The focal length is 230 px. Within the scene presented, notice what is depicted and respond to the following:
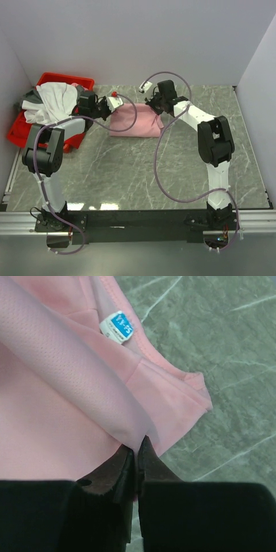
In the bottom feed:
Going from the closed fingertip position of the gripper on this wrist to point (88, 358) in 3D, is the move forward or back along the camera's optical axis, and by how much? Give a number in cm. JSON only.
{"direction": "back", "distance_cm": 3.0}

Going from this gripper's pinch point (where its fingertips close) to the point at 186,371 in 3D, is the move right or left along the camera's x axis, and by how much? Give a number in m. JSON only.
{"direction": "right", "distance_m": 0.049}

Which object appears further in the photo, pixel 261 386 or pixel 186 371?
pixel 261 386

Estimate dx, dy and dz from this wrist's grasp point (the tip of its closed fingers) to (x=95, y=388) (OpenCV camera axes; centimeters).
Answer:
(-2.3, -3.2, -2.8)

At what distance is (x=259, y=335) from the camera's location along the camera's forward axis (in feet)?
0.797

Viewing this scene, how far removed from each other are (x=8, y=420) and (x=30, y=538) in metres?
0.157

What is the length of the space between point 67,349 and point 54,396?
0.186 ft

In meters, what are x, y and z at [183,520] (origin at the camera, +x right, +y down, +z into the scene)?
(0.006, 0.014, 0.030)

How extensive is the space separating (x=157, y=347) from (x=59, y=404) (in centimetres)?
11.0

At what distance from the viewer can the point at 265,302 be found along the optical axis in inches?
9.51

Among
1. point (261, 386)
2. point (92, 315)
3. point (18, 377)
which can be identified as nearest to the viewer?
point (18, 377)

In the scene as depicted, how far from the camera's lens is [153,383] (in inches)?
7.75

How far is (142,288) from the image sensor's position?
211 millimetres

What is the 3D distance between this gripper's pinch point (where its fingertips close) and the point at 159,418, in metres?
0.058

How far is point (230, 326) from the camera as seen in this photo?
0.234 m

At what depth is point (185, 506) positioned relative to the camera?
0.031m

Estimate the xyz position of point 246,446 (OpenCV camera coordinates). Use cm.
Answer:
(12.3, 3.7, 25.0)

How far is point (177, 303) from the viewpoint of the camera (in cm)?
22.0

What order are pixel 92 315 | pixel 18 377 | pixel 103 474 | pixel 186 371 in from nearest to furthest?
pixel 103 474
pixel 18 377
pixel 92 315
pixel 186 371

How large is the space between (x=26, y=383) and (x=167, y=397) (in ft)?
0.369

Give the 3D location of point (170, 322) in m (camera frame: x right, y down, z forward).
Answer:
(0.032, -0.090, 0.220)

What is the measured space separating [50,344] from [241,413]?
8.27 inches

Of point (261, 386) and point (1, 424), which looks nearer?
point (1, 424)

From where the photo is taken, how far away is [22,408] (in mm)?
163

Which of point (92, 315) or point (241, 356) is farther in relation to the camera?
point (241, 356)

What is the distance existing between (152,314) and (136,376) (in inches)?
2.71

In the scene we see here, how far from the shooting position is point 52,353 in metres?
0.108
